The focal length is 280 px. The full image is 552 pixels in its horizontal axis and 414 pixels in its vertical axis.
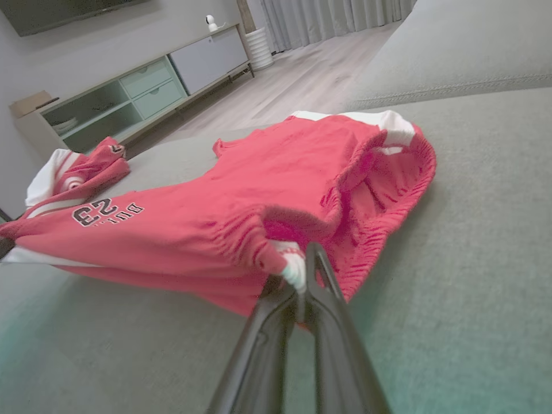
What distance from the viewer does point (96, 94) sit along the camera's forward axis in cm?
208.6

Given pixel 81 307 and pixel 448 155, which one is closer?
pixel 448 155

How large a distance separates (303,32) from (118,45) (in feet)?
7.246

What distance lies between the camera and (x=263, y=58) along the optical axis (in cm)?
322.6

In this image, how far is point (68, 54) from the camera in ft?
6.729

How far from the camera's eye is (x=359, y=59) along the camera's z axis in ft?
7.257

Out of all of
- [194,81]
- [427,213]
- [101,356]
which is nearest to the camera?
[427,213]

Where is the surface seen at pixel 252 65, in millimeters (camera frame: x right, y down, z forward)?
(-242, -1511, 3184)

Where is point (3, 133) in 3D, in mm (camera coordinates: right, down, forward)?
(-1637, -440, 1798)

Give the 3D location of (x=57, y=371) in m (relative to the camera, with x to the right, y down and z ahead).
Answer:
(-0.165, 0.124, 0.210)

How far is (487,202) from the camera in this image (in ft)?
0.543

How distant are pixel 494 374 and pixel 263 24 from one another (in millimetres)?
4201

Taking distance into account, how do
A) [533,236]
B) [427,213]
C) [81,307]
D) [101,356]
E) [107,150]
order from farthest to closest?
[107,150]
[81,307]
[101,356]
[427,213]
[533,236]

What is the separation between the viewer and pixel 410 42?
25.13 inches

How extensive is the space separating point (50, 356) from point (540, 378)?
1.045 feet

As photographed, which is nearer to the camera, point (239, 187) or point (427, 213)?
point (427, 213)

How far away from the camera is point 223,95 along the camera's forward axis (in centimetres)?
284.0

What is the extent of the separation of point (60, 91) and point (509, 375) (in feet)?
8.495

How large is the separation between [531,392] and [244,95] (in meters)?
2.673

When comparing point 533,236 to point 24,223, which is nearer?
point 533,236

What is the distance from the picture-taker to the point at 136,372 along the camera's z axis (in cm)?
17.9

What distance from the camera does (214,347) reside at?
16.8 centimetres

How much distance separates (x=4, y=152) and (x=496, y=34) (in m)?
2.425
